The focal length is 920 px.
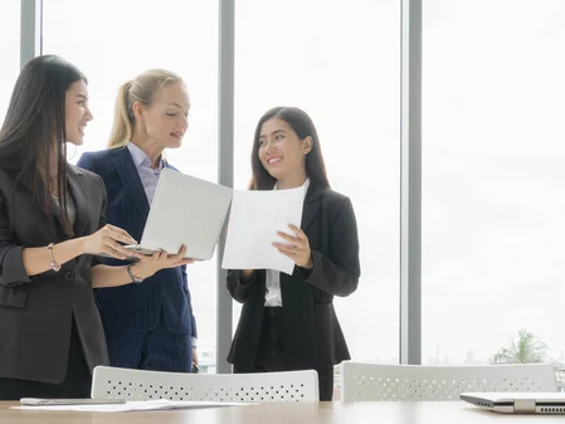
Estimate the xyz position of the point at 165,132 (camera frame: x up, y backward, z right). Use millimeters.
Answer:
(258, -2994, -382)

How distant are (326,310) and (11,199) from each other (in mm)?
1145

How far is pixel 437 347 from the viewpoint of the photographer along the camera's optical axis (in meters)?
3.69

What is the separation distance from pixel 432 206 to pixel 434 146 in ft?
0.81

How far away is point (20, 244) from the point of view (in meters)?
2.44

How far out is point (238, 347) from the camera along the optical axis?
3.05 m

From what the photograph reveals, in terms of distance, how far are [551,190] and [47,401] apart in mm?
2748

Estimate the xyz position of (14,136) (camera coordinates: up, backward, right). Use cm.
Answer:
(20, -246, -72)

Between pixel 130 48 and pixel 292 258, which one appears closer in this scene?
pixel 292 258

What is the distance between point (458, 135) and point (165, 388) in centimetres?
212

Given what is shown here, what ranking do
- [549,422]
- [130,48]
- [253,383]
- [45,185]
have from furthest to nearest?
[130,48] > [45,185] > [253,383] > [549,422]

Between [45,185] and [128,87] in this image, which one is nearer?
[45,185]

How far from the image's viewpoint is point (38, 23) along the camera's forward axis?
346cm

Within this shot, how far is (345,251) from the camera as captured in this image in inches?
122

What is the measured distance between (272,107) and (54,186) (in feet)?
4.02

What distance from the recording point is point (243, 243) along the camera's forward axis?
2.91m

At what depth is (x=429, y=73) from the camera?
3777 mm

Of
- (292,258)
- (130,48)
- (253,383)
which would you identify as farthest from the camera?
(130,48)

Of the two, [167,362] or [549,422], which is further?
[167,362]

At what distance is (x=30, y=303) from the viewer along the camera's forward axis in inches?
94.2

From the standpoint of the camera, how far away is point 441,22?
12.5 feet

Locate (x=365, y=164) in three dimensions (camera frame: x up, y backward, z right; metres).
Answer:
(0.19, -3.66, 0.33)

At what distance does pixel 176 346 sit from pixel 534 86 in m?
1.93
